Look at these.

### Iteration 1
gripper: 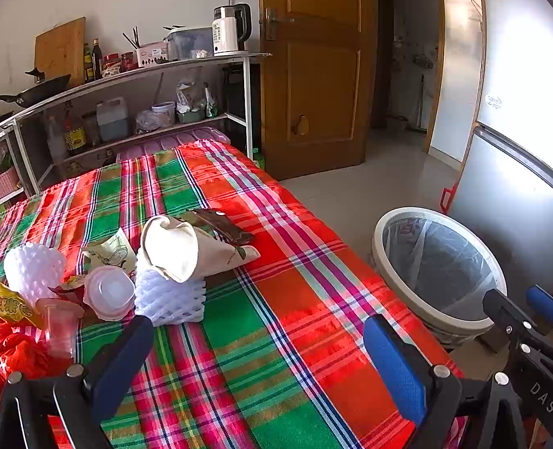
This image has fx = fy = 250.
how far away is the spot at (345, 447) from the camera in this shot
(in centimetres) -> 10.1
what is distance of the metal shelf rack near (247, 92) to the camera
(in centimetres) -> 96.4
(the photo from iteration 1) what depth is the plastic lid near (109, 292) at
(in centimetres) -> 14.1
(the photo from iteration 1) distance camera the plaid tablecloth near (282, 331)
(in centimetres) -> 16.9

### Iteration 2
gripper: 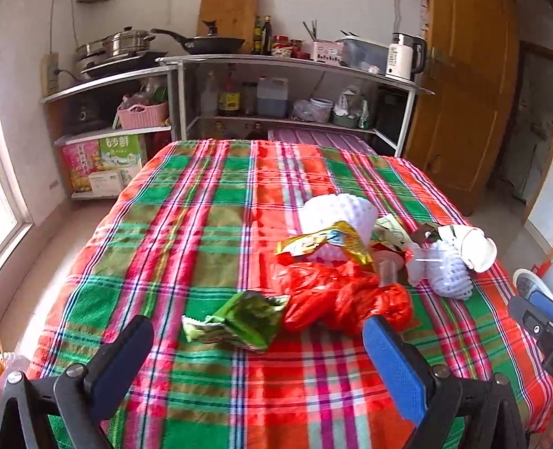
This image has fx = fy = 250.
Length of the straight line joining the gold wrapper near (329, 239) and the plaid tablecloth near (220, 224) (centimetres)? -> 13.6
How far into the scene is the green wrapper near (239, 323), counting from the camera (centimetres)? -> 14.2
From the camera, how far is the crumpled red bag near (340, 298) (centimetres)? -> 16.4
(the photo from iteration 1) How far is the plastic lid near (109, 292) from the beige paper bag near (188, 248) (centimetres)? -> 6.8

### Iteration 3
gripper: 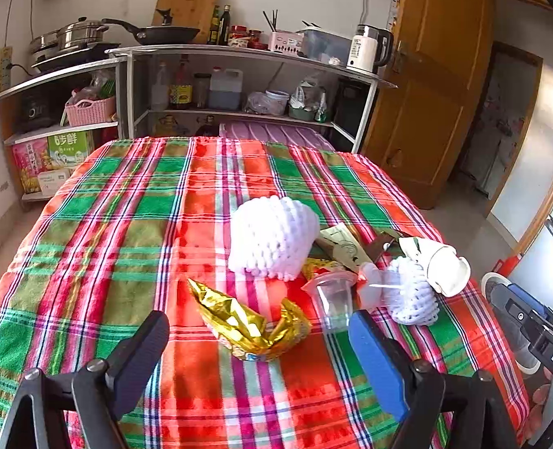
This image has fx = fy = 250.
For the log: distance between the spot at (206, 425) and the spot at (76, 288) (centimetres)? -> 15.3

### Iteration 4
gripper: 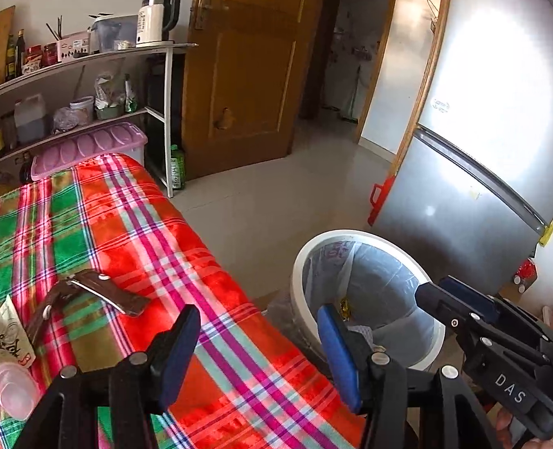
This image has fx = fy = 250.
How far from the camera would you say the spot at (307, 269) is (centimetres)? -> 33.7

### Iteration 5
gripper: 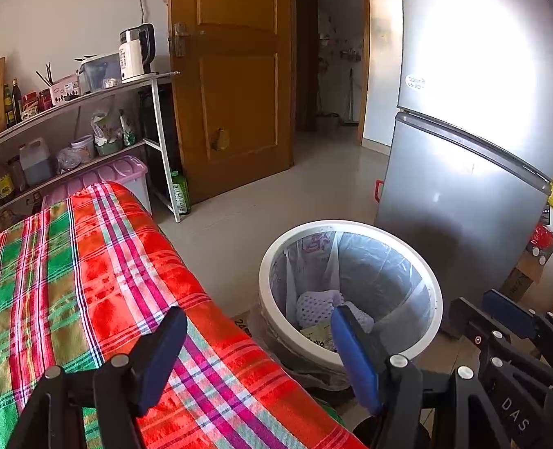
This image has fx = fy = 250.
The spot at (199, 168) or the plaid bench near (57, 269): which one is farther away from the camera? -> spot at (199, 168)

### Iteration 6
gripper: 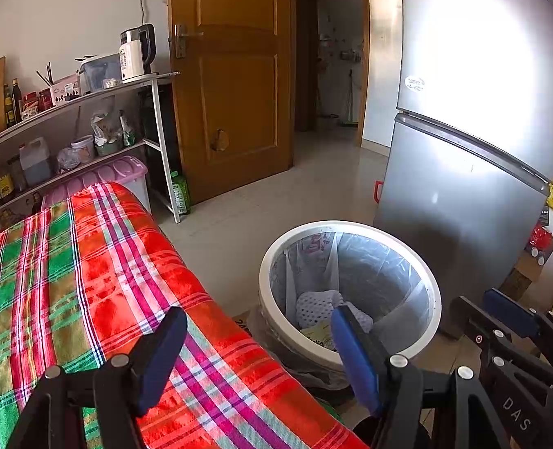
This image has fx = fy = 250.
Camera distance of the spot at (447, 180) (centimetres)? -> 53.4
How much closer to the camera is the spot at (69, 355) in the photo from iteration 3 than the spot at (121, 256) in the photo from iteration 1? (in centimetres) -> 9.9
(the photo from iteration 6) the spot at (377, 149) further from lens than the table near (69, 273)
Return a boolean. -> True
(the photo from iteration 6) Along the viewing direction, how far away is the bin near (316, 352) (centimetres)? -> 20.9
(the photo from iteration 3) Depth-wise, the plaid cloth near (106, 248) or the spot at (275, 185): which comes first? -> plaid cloth near (106, 248)
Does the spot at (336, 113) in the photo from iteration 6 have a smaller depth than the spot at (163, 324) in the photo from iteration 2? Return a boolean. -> False
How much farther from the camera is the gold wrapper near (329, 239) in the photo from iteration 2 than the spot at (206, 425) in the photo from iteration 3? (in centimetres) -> 7.9
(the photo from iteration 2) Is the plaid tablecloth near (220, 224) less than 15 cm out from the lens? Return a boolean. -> False
